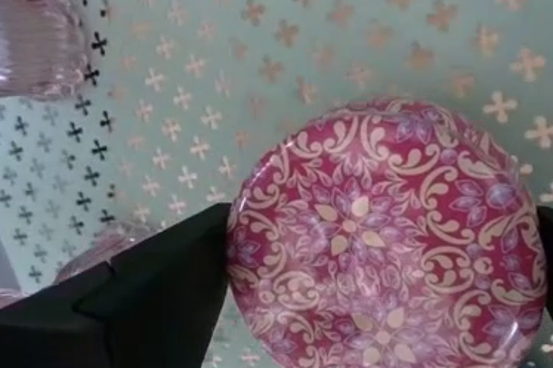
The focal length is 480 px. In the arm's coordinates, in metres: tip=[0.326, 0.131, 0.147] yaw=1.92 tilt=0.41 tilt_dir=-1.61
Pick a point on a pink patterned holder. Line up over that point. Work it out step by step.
Pink patterned holder: pixel (386, 246)
Where the gripper would land: (379, 225)
Offset right in the picture ≈ 0.007 m
Offset up in the picture ≈ 0.004 m
Picture right, in the arm's axes = (cos(yaw), sin(yaw)) = (cos(1.92), sin(1.92)) = (-0.342, 0.940)
Picture up, in the arm's axes = (-sin(yaw), cos(yaw)) = (-0.940, -0.342)
Move = offset right × picture right + offset up × picture up = 0.007 × (-0.342, 0.940) + 0.004 × (-0.940, -0.342) = (-0.006, 0.005) m
New position = tip + move = (0.326, 0.131) + (-0.006, 0.005) = (0.320, 0.136) m
Length of the move = √((-0.006)² + 0.005²) = 0.008 m
Lined up before moving (within 0.02 m)? 0.008 < 0.02, so yes
